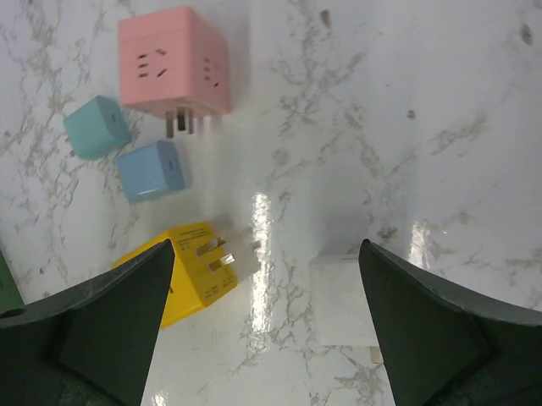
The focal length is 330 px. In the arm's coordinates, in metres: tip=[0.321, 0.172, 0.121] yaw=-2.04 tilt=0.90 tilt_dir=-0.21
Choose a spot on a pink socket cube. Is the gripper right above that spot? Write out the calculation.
Pink socket cube: pixel (172, 54)
Where the gripper would land: (311, 230)
Offset right in the image: about -0.079 m
Offset up in the image: about 0.118 m
Image right, in the arm's axes = (cos(yaw), sin(yaw)) = (cos(-2.04), sin(-2.04)) = (-0.452, -0.892)
Image up, in the arm's axes = (-sin(yaw), cos(yaw)) = (0.892, -0.452)
Move = offset right * image right + offset up * image up = -0.079 * (-0.452, -0.892) + 0.118 * (0.892, -0.452) = (0.141, 0.017) m
Target = tip + move = (0.321, 0.172) + (0.141, 0.017) = (0.462, 0.189) m
Distance to move = sqrt(0.141^2 + 0.017^2) = 0.142 m
Lined up (within 0.02 m)? 0.142 >= 0.02, so no
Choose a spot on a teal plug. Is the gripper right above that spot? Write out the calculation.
Teal plug: pixel (96, 128)
Where the gripper would land: (311, 230)
Offset right in the image: about -0.174 m
Offset up in the image: about 0.084 m
Image right, in the arm's axes = (cos(yaw), sin(yaw)) = (cos(-2.04), sin(-2.04)) = (-0.452, -0.892)
Image up, in the arm's axes = (-sin(yaw), cos(yaw)) = (0.892, -0.452)
Move = offset right * image right + offset up * image up = -0.174 * (-0.452, -0.892) + 0.084 * (0.892, -0.452) = (0.154, 0.117) m
Target = tip + move = (0.321, 0.172) + (0.154, 0.117) = (0.475, 0.289) m
Distance to move = sqrt(0.154^2 + 0.117^2) = 0.193 m
Lined up (within 0.02 m)? 0.193 >= 0.02, so no
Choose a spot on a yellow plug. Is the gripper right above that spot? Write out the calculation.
Yellow plug: pixel (204, 277)
Where the gripper would land: (311, 230)
Offset right in the image: about -0.067 m
Offset up in the image: about -0.031 m
Image right, in the arm's axes = (cos(yaw), sin(yaw)) = (cos(-2.04), sin(-2.04)) = (-0.452, -0.892)
Image up, in the arm's axes = (-sin(yaw), cos(yaw)) = (0.892, -0.452)
Move = offset right * image right + offset up * image up = -0.067 * (-0.452, -0.892) + (-0.031) * (0.892, -0.452) = (0.003, 0.074) m
Target = tip + move = (0.321, 0.172) + (0.003, 0.074) = (0.324, 0.246) m
Distance to move = sqrt(0.003^2 + 0.074^2) = 0.074 m
Lined up (within 0.02 m)? 0.074 >= 0.02, so no
